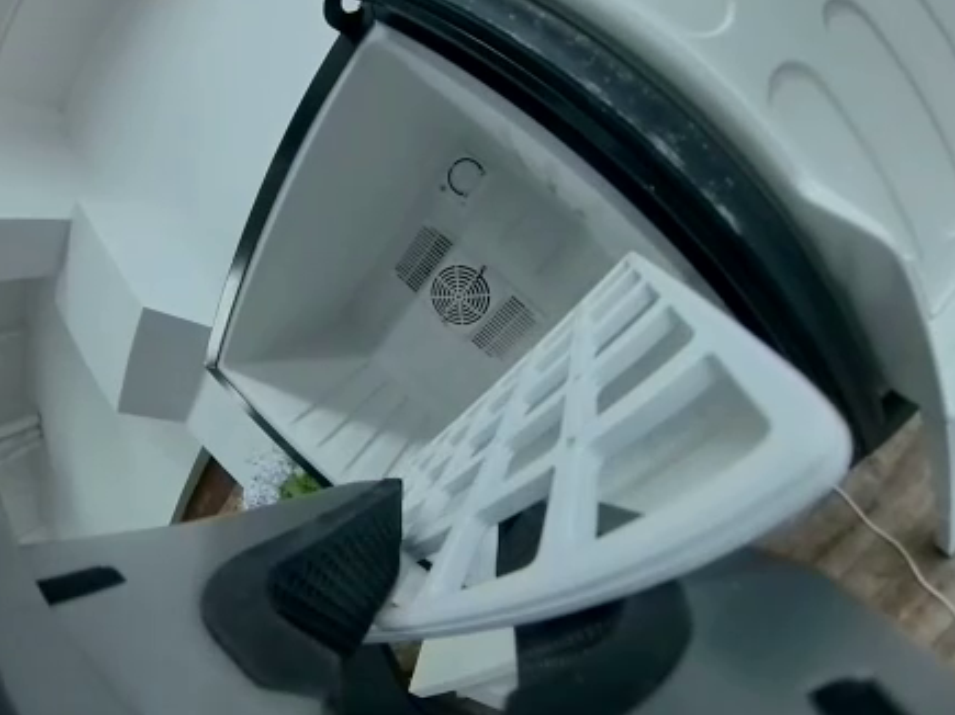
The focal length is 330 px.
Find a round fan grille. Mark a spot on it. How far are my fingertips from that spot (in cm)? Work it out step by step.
Where the fingertips would meet: pixel (424, 486), depth ≈ 10.7 cm
Round fan grille: pixel (464, 297), depth ≈ 42.7 cm
Forward = object depth - fingertip depth = 42.7 - 10.7 = 32.0 cm
Right of the fingertips ≈ 3.3 cm
Down from the fingertips ≈ -9.6 cm
Distance = sqrt(forward^2 + right^2 + down^2) = sqrt(32.0^2 + 3.3^2 + (-9.6)^2) = 33.6 cm
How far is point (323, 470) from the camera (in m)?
0.326
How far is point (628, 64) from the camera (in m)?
0.100
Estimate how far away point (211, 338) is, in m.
0.317
